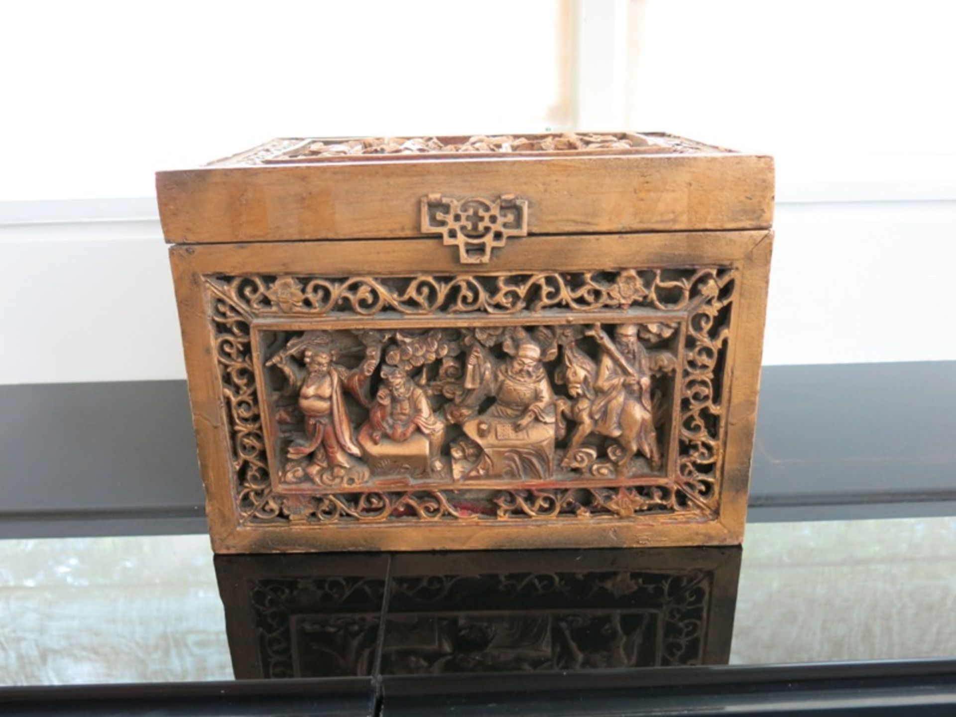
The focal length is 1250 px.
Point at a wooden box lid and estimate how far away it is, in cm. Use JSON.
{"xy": [466, 170], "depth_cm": 53.3}
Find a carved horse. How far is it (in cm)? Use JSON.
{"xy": [593, 411], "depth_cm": 56.7}
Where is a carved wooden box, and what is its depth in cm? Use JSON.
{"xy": [472, 338], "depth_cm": 56.1}
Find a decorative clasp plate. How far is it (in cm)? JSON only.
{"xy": [474, 223], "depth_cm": 53.5}
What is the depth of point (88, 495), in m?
0.655
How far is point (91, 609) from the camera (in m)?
0.567
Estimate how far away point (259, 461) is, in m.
0.579
